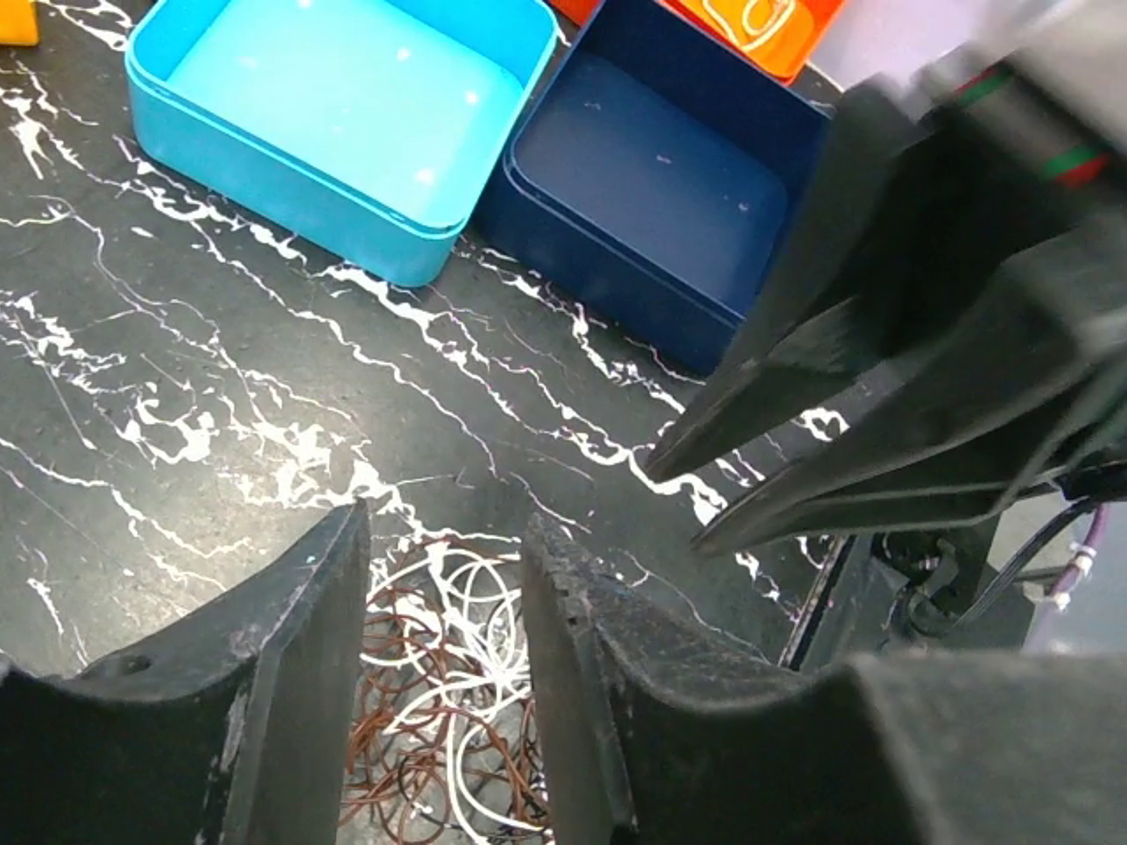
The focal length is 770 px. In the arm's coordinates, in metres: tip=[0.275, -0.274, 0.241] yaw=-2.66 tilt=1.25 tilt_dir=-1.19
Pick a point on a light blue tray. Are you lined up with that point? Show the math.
Light blue tray: pixel (331, 106)
Going straight down, the gripper lands at: (299, 631)
Offset right in the image ≈ -0.005 m, after correcting for the viewing angle (in raw pixels, the point is right of the landing spot)
Offset up in the image ≈ 0.298 m
Image right, in the arm's axes = (cos(yaw), sin(yaw)) = (cos(-2.66), sin(-2.66)) = (-0.886, -0.463)
Image up, in the arm's axes = (-sin(yaw), cos(yaw)) = (0.463, -0.886)
Move = offset right × image right + offset up × image up = -0.005 × (-0.886, -0.463) + 0.298 × (0.463, -0.886) = (0.142, -0.262) m
New position = tip + move = (0.275, -0.274) + (0.142, -0.262) = (0.417, -0.536) m
Distance to move = √(0.142² + (-0.262)²) = 0.298 m
Lined up (within 0.02 m)? 0.298 ≥ 0.02, so no
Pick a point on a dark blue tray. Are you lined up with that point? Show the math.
Dark blue tray: pixel (648, 180)
Going straight down, the gripper lands at: (299, 631)
Offset right in the image ≈ 0.203 m
Offset up in the image ≈ 0.293 m
Image right, in the arm's axes = (cos(yaw), sin(yaw)) = (cos(-2.66), sin(-2.66)) = (-0.886, -0.463)
Image up, in the arm's axes = (-sin(yaw), cos(yaw)) = (0.463, -0.886)
Move = offset right × image right + offset up × image up = 0.203 × (-0.886, -0.463) + 0.293 × (0.463, -0.886) = (-0.044, -0.354) m
New position = tip + move = (0.275, -0.274) + (-0.044, -0.354) = (0.231, -0.628) m
Distance to move = √((-0.044)² + (-0.354)²) = 0.357 m
Lined up (within 0.02 m)? 0.357 ≥ 0.02, so no
